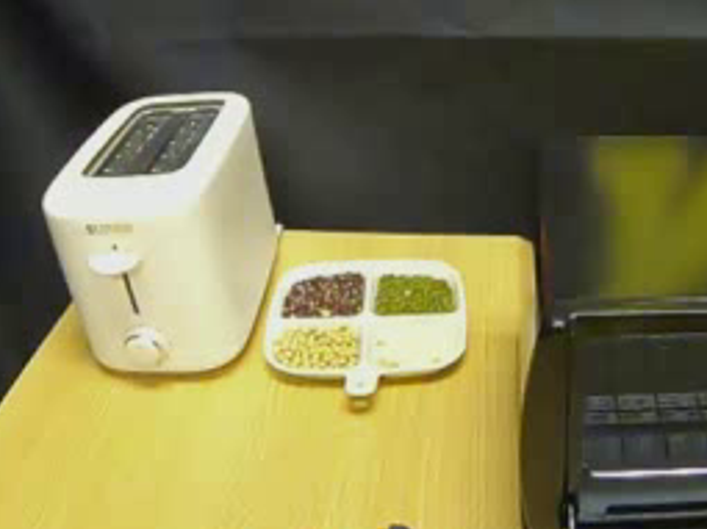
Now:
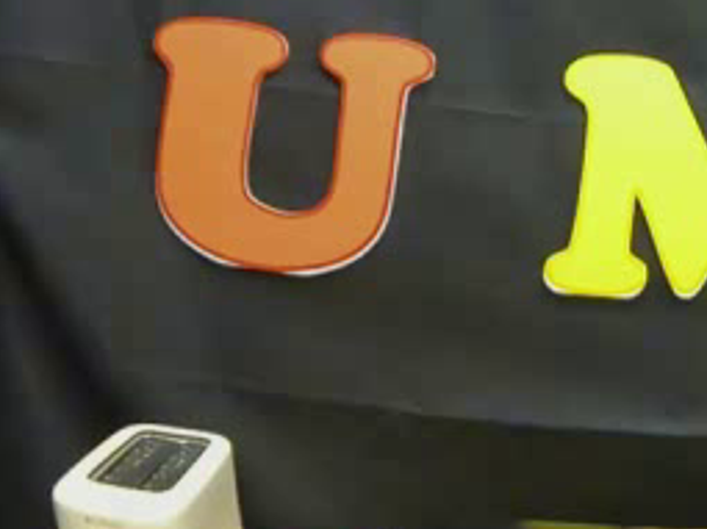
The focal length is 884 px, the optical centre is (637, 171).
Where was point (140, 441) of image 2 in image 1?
[140, 119]
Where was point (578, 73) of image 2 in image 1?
out of view
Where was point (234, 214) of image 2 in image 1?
out of view
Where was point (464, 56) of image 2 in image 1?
out of view
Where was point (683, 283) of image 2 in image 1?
out of view
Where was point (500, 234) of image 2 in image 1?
out of view
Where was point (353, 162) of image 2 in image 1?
out of view
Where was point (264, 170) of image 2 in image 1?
out of view
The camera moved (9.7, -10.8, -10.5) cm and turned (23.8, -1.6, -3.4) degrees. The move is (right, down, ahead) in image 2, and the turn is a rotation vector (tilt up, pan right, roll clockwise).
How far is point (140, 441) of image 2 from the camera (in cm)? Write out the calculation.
Same point in image 1: (140, 119)
Lens distortion: too large to triangulate
Estimated depth ≈ 72.3 cm
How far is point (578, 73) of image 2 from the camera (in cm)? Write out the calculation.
Same point in image 1: out of view, so can't triangulate
Estimated depth ≈ 97.5 cm
